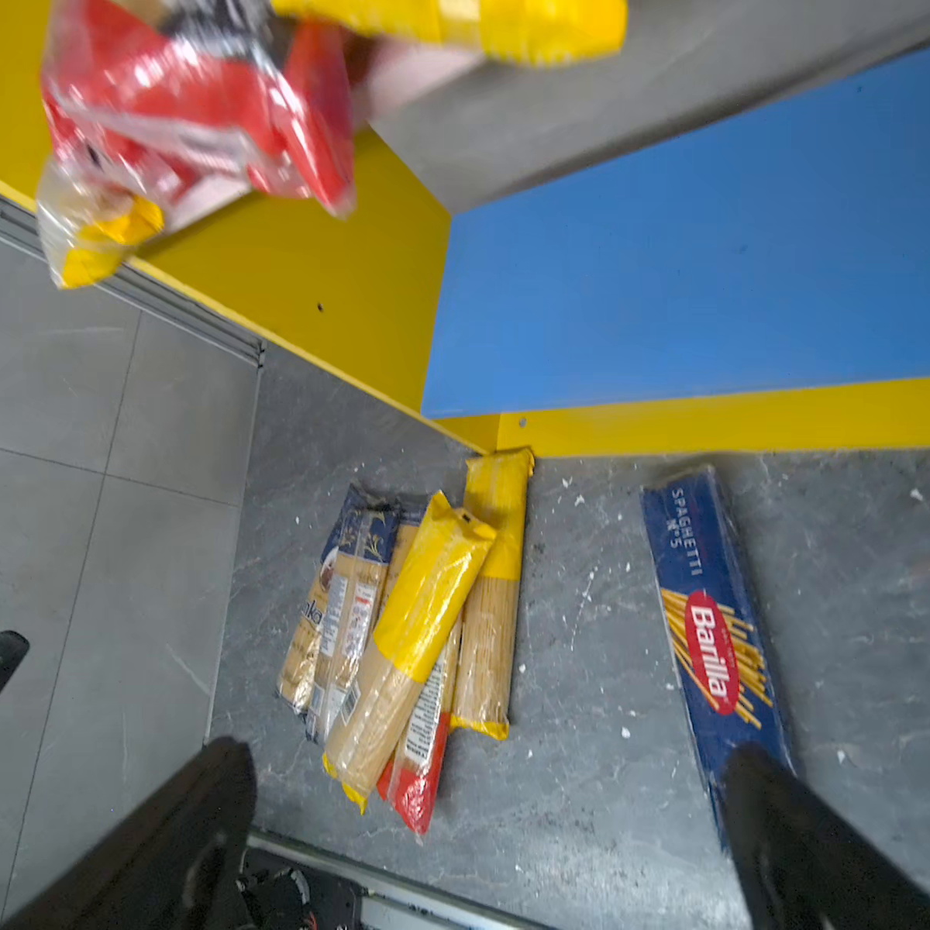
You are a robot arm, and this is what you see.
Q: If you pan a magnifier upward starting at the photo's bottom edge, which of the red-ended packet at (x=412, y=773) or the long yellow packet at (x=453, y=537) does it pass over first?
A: The red-ended packet.
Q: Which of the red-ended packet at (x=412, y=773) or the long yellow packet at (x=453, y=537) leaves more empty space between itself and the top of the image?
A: The red-ended packet.
